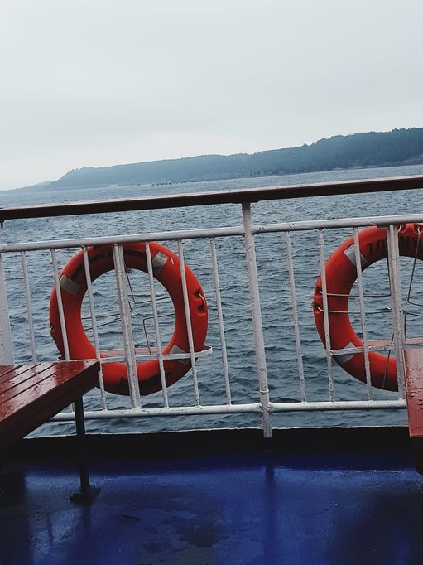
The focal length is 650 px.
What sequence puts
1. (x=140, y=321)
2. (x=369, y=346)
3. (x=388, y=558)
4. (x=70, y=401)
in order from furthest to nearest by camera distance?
(x=140, y=321) > (x=369, y=346) > (x=70, y=401) > (x=388, y=558)

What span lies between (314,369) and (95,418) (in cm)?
949

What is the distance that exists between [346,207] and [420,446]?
1894 inches

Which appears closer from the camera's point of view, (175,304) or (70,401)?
(70,401)

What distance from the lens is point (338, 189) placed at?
2978mm

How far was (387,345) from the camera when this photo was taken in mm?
3608

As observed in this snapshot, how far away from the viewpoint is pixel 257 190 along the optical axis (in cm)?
307

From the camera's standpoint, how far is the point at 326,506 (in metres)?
2.63

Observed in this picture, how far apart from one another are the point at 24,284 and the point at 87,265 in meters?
0.43

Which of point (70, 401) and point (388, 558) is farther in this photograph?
point (70, 401)

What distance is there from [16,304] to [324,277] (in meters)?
17.6

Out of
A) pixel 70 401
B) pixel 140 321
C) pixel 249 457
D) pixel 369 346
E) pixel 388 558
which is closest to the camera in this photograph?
pixel 388 558

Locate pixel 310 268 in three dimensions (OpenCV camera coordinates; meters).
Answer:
(3.16, -0.49, 21.09)

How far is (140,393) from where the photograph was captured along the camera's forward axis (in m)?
3.70

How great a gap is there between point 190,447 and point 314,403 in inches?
25.4

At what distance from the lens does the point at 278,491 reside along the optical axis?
9.16ft

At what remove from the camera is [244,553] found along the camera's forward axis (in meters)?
2.34

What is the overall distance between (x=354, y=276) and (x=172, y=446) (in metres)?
1.30

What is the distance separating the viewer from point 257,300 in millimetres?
3128

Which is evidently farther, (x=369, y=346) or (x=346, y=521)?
(x=369, y=346)

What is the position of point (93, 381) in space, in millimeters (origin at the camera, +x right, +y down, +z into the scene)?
(-513, 426, 2912)

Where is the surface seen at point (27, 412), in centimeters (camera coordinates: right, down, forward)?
(-63, 44, 231)

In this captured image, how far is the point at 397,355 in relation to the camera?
3155 millimetres
